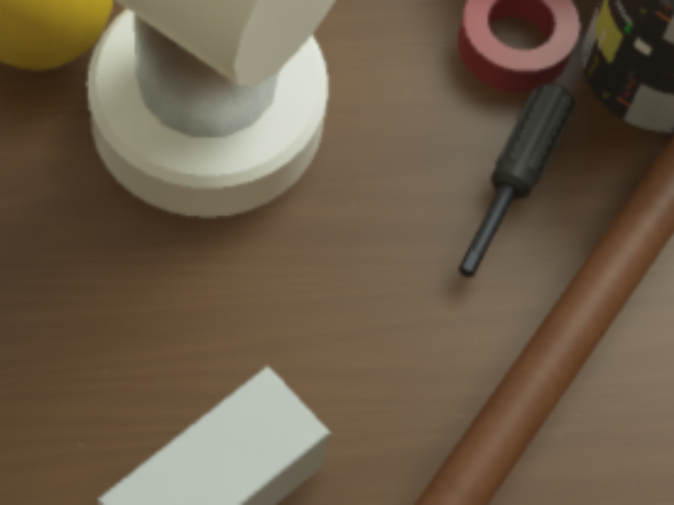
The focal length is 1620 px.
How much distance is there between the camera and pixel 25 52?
72.8 cm

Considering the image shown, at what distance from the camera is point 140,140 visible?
714 mm

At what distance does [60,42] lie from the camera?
72.7 cm

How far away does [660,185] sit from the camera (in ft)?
2.415

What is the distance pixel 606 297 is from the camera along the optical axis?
0.709m

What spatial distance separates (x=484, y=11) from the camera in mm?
778
